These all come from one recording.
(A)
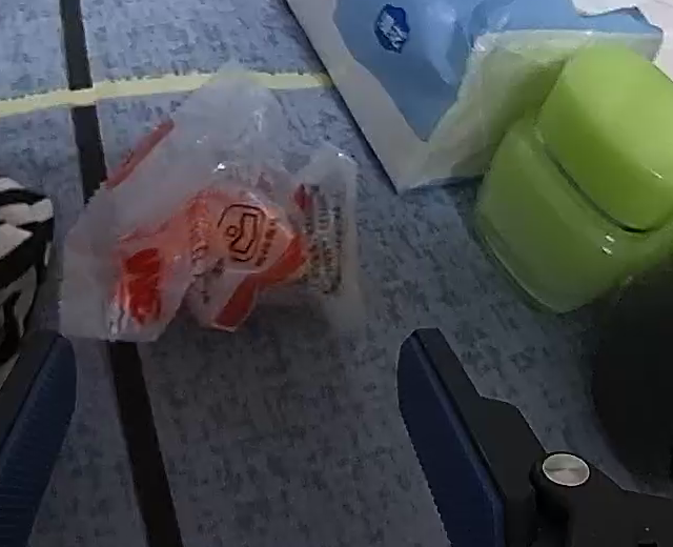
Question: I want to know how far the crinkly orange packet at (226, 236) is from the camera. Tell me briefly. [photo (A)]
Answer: 12.9 cm, roughly.

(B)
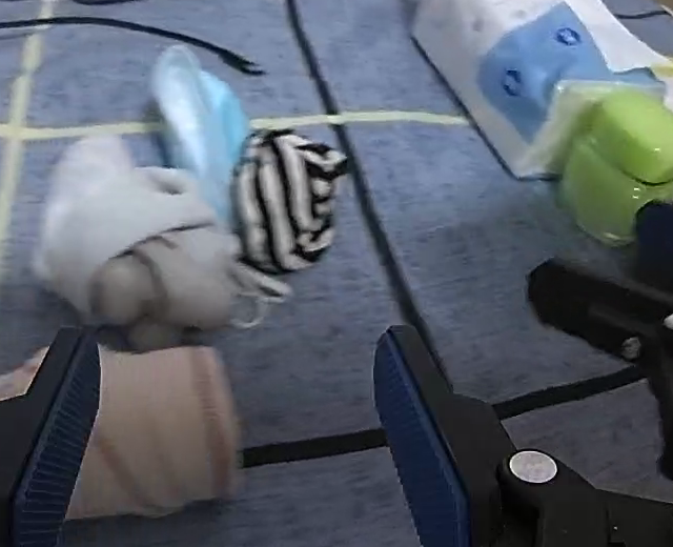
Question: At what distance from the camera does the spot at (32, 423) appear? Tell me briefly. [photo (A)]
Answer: Close to 8.7 cm.

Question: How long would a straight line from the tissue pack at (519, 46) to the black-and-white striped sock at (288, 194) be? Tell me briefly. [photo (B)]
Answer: I get 15.6 cm.

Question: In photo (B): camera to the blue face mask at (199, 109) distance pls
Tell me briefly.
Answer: Roughly 24.5 cm from the viewpoint.

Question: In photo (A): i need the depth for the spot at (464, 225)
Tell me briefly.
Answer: Depth: 19.0 cm.

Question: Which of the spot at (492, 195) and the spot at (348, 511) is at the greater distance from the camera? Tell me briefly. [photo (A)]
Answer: Looks like the spot at (492, 195).

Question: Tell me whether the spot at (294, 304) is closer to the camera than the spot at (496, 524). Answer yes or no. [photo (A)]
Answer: No

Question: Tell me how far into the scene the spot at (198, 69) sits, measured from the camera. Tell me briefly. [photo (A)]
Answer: 19.0 cm or so.

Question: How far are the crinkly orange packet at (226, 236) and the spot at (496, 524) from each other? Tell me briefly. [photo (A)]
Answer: ~7.8 cm

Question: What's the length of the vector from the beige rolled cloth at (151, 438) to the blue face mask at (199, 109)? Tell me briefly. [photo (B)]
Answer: About 14.1 cm.

